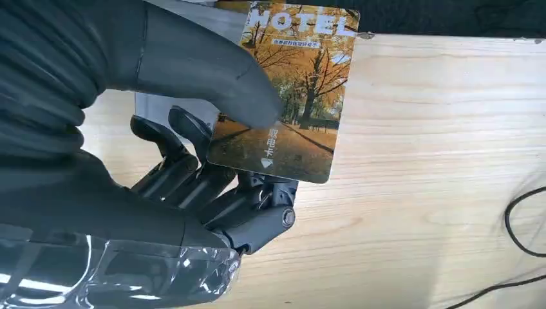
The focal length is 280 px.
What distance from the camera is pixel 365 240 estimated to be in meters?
0.305

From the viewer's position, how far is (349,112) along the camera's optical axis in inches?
9.36

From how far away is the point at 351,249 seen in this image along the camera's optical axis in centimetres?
30.8

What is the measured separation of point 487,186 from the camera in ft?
0.971

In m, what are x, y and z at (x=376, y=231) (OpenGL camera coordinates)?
(0.113, -0.082, -0.302)

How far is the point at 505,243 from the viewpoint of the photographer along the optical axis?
0.343m

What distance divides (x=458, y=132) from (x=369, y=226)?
5.00 inches

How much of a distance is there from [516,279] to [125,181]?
0.511 meters

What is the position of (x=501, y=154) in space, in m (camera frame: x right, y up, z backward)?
(0.232, 0.002, -0.279)

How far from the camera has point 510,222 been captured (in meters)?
0.326

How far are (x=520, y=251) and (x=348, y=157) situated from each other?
29.3cm

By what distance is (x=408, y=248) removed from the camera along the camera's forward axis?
32.1 centimetres

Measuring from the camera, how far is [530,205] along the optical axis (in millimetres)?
317

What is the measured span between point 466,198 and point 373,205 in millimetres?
108

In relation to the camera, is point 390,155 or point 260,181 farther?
point 390,155

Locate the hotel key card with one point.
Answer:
(288,96)

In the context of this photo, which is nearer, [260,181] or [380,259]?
[260,181]
